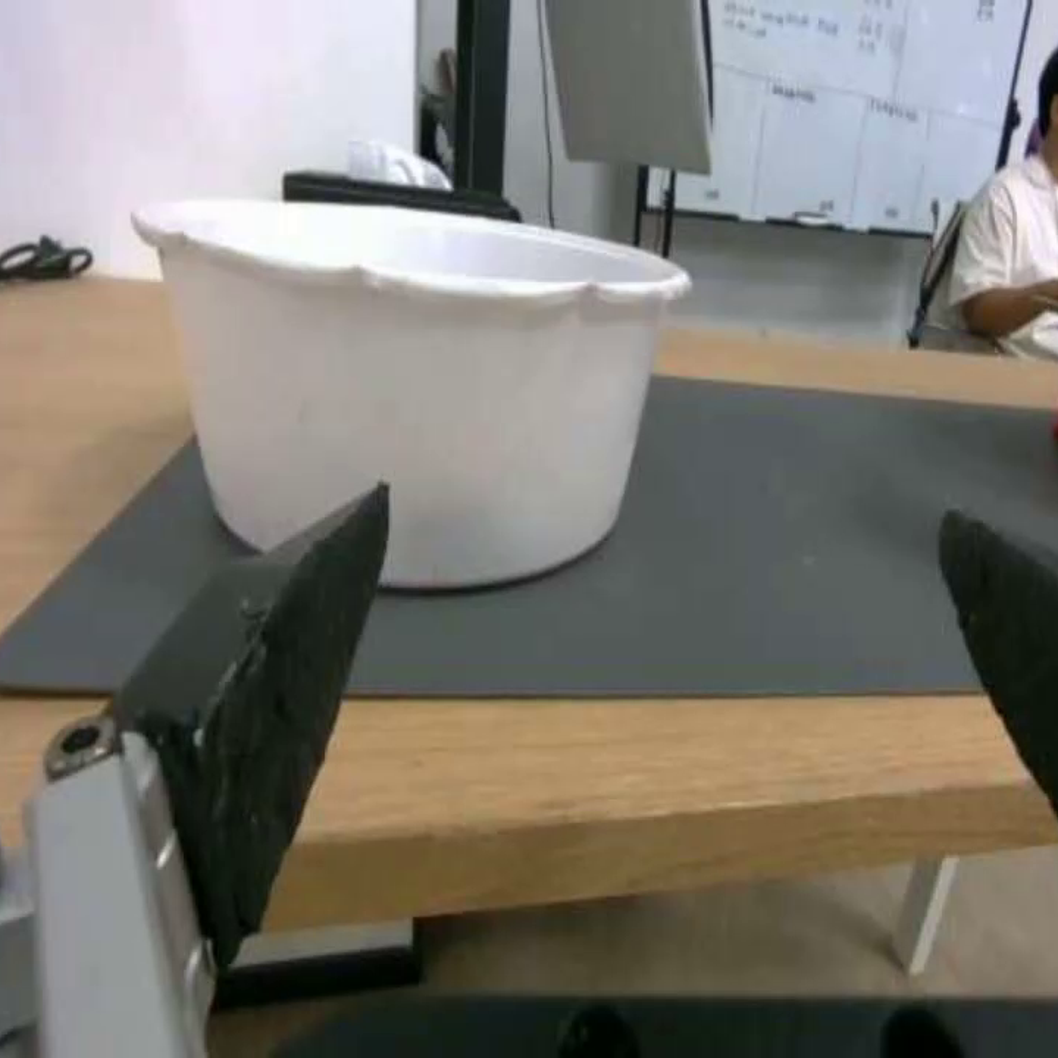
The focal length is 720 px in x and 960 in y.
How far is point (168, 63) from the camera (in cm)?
68.6
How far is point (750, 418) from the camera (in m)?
0.549
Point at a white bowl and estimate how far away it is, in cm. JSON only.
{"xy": [457, 362], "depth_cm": 24.9}
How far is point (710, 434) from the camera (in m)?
0.504
